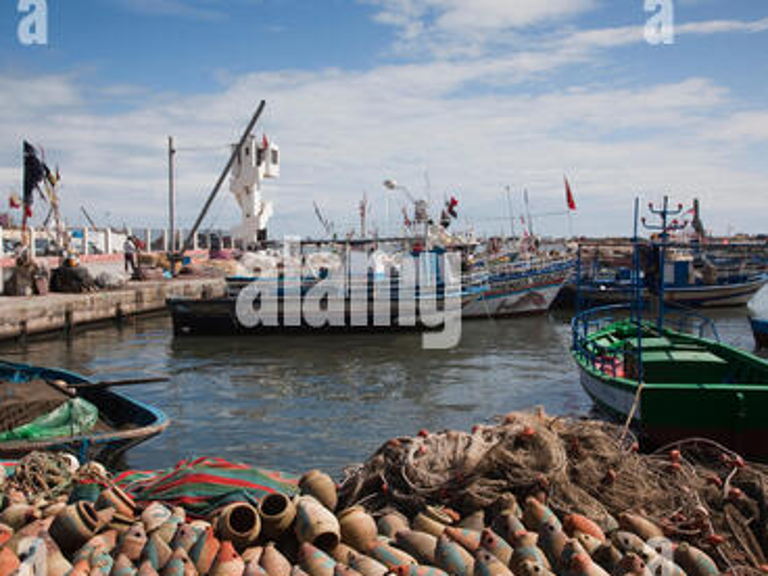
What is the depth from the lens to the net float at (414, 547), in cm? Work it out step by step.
Edge pixels: (395, 540), (436, 540)
Actual size across the line of sight: about 29.0 cm
Size in pixels = 436 - 395 = 41 px
Focal length: about 720 px
Depth = focal length * actual size / size in pixels = 720 * 29.0 / 41 = 509.3 cm
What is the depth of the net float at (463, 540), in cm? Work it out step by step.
Edge pixels: (443, 532), (481, 540)
Actual size across the line of sight: about 27.1 cm
Size in pixels = sqrt((481 - 443)^2 + (540 - 532)^2) = 39 px
Depth = focal length * actual size / size in pixels = 720 * 27.1 / 39 = 500.3 cm
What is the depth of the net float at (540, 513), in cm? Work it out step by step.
Edge pixels: (525, 521), (560, 521)
Actual size across the line of sight: about 25.9 cm
Size in pixels = 560 - 525 = 35 px
Depth = focal length * actual size / size in pixels = 720 * 25.9 / 35 = 532.8 cm
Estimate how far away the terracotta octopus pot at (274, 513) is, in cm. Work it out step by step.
Edge pixels: (275, 493), (275, 539)
Actual size across the line of sight: about 33.2 cm
Size in pixels = 539 - 493 = 46 px
Depth = focal length * actual size / size in pixels = 720 * 33.2 / 46 = 519.7 cm
